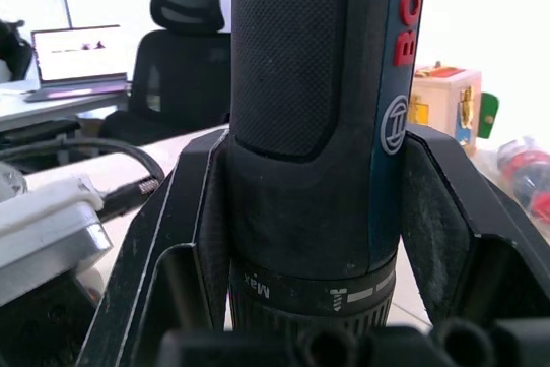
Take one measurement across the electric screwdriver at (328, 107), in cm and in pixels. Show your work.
Actual size ≈ 3.2 cm
Edge pixels: (232, 105), (407, 110)
Size in pixels = sqrt((407 - 232)^2 + (110 - 105)^2) = 175 px
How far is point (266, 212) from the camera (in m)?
0.076
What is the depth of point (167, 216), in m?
0.064
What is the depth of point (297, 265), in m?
0.077
